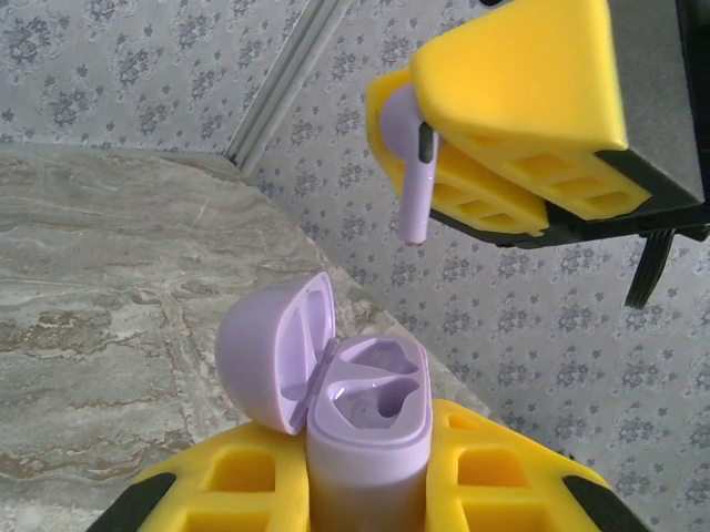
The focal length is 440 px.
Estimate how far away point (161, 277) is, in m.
0.426
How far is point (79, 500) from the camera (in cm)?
25.0
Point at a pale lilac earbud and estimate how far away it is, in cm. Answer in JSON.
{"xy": [411, 137], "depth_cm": 8.5}
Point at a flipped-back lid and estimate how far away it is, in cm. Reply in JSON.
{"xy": [274, 343], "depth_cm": 6.5}
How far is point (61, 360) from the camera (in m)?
0.304
